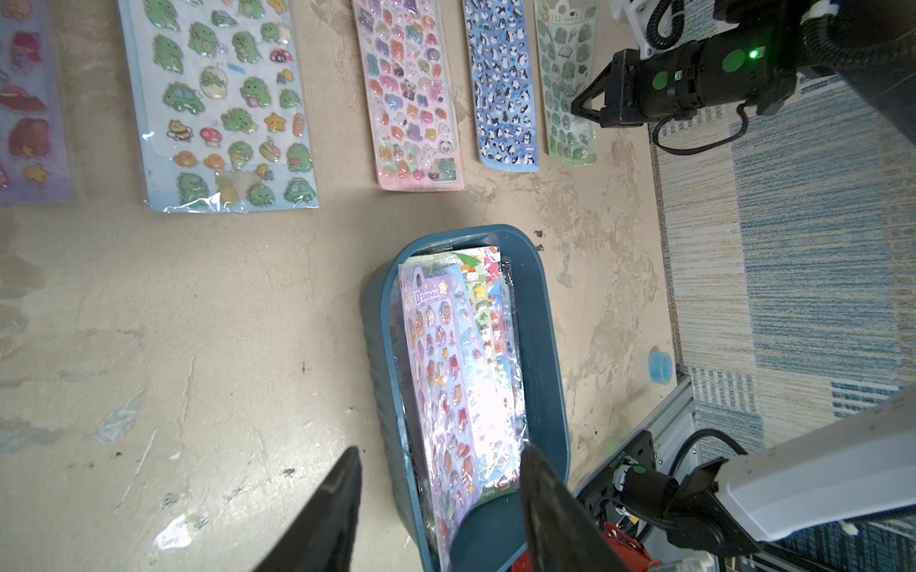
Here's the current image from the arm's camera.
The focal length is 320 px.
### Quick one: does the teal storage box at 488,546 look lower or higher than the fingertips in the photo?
lower

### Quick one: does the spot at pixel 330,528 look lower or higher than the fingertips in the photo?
lower

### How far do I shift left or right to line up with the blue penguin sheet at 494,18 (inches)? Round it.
right: 2 inches

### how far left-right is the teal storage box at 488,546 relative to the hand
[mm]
right: 36 millimetres

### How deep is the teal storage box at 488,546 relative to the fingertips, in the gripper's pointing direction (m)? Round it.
0.07 metres

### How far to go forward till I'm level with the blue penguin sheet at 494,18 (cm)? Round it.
37 centimetres

